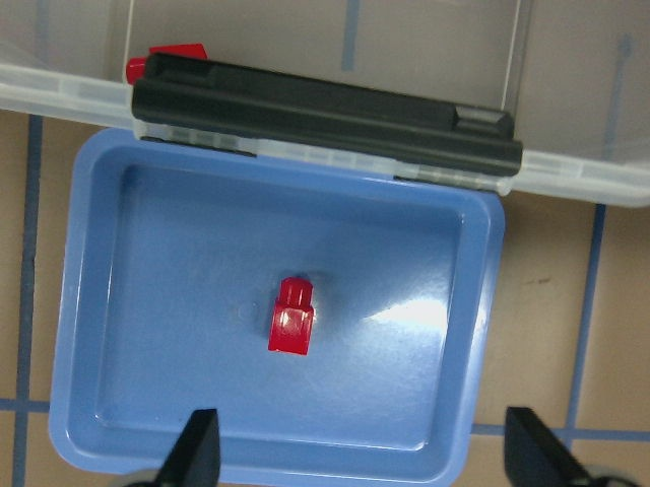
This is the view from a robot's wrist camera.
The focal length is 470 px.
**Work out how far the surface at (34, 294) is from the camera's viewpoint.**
Depth: 374 mm.

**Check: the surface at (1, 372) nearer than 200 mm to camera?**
no

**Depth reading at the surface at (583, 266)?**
About 421 mm.

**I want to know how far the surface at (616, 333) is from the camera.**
Depth: 430 mm.

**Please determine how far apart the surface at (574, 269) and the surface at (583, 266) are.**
Around 9 mm.

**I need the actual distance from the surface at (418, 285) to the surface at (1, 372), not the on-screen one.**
The distance is about 350 mm.

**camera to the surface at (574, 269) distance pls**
420 mm, roughly.

